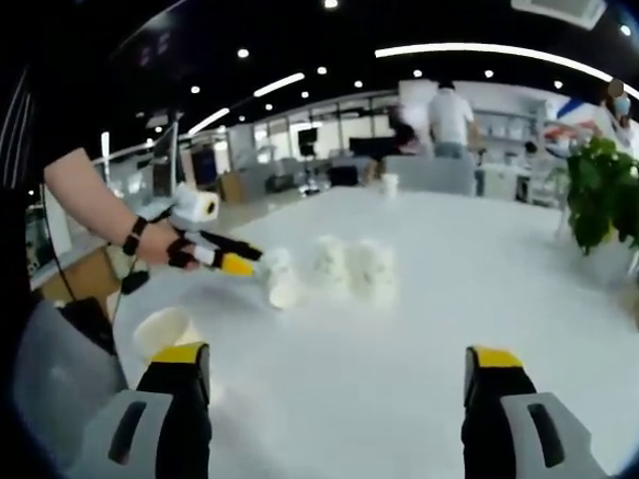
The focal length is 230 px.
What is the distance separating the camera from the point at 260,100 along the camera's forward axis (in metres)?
5.373

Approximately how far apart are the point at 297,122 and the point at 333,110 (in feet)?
3.372

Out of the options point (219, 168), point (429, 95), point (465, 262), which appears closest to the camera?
point (465, 262)

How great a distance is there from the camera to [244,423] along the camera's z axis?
170 mm

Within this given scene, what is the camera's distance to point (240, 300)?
380 mm

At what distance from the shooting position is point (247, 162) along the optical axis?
18.933 feet

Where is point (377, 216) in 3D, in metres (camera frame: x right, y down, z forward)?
(0.182, -0.073, 0.716)

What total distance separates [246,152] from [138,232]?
20.144 ft

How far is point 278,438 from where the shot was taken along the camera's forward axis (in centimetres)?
15.4

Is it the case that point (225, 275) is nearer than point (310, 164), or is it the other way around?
point (225, 275)

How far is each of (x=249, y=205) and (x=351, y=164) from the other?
240.1 cm

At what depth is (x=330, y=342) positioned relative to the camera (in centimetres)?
27.2

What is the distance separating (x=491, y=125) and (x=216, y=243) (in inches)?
202.52

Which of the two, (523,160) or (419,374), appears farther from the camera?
(523,160)

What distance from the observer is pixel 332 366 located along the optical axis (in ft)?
0.772

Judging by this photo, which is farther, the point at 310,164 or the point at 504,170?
the point at 310,164

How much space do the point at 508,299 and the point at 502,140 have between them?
192.69 inches

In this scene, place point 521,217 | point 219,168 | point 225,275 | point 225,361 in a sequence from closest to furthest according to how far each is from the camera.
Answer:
point 225,361, point 225,275, point 521,217, point 219,168

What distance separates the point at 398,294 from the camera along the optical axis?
1.125 feet

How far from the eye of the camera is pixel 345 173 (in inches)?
179.51

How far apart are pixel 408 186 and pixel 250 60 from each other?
3772 millimetres

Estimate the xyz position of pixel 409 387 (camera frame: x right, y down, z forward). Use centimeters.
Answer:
(9.0, 15.2, 19.1)

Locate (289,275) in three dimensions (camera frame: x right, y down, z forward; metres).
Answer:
(-0.045, 0.054, 0.346)
